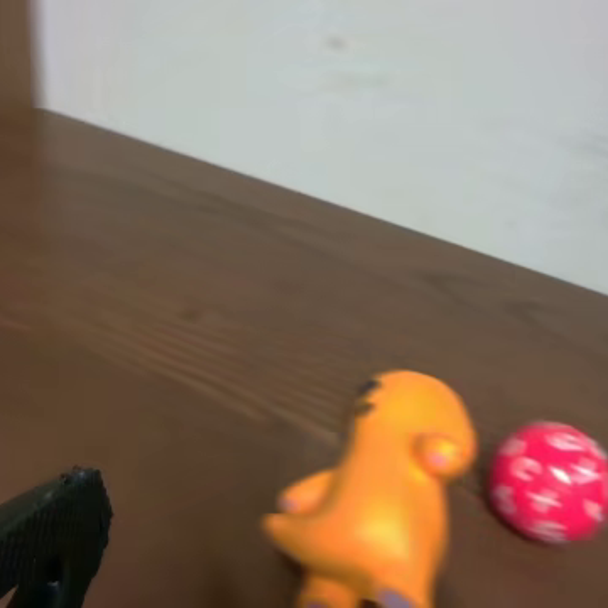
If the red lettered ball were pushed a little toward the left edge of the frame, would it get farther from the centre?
no
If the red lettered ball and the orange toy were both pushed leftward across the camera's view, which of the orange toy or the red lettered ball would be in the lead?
the orange toy
